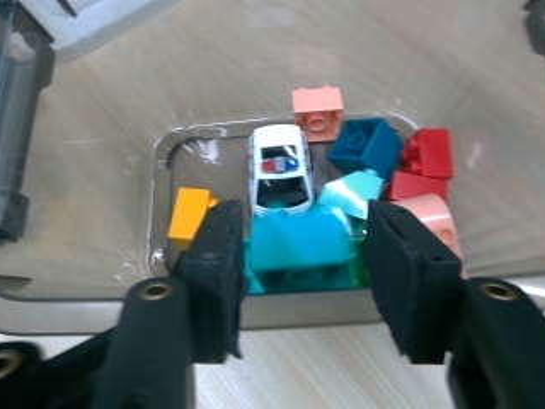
Based on the photo, is the dark blue brick at (x=363, y=147) narrow enough to grip with fingers that open to 3 inches? Yes or no? yes
When the toy car is moved to the dark blue brick at (x=363, y=147), does it go right or left in the photo? right
Which way, up or down in the image, would the salmon brick at (x=317, y=111) have to slide to end up at the orange brick at (x=189, y=213)? down
